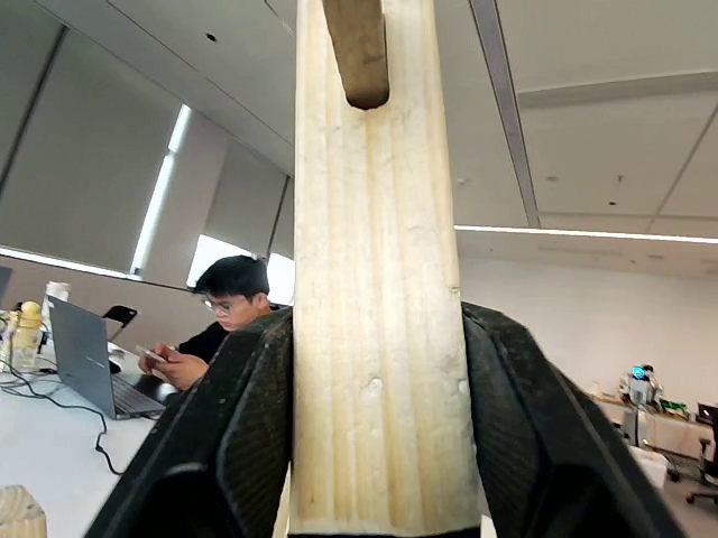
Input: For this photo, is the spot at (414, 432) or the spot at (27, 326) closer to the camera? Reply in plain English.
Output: Between the spot at (414, 432) and the spot at (27, 326), the lens is nearest to the spot at (414, 432).
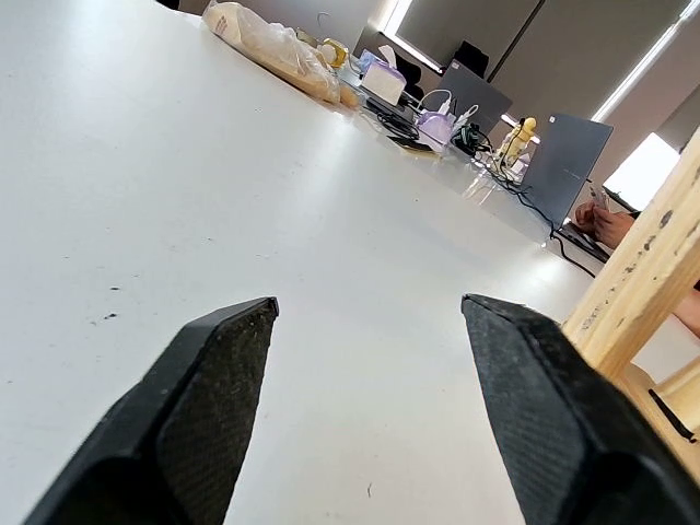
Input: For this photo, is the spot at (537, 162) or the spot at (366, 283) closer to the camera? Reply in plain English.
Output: Between the spot at (537, 162) and the spot at (366, 283), the lens is nearest to the spot at (366, 283).
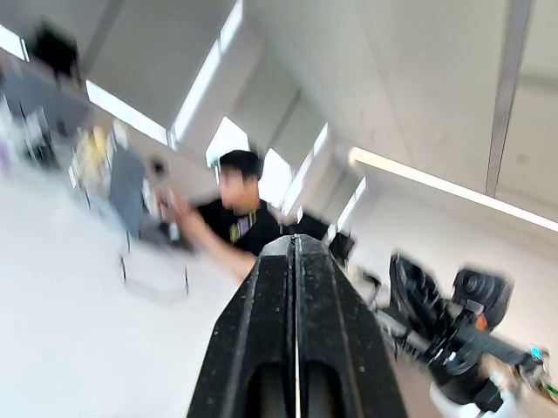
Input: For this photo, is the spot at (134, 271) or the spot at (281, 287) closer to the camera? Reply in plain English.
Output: Between the spot at (134, 271) and the spot at (281, 287), the lens is nearest to the spot at (281, 287).
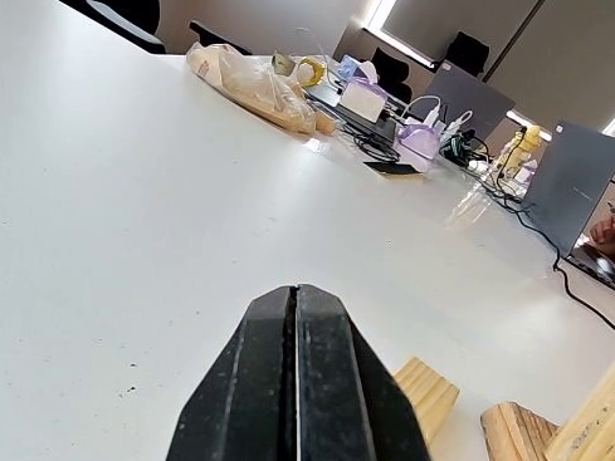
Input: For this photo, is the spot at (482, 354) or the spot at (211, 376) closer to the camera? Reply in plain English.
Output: Between the spot at (482, 354) and the spot at (211, 376), the lens is nearest to the spot at (211, 376).
